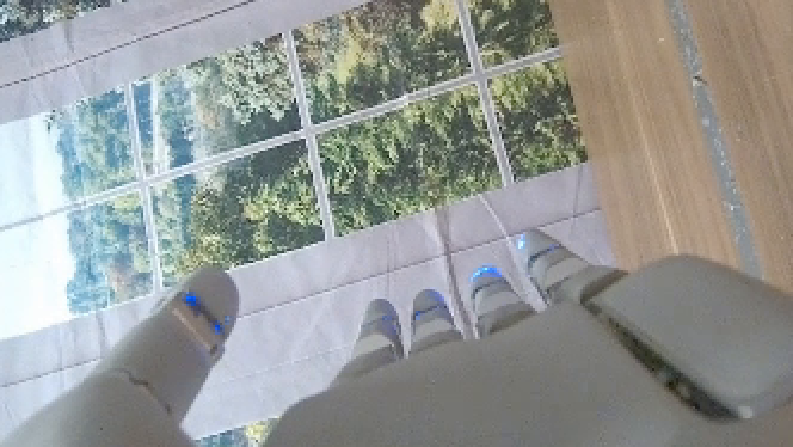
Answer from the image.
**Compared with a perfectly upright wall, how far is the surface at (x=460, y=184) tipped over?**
Around 1 degree.

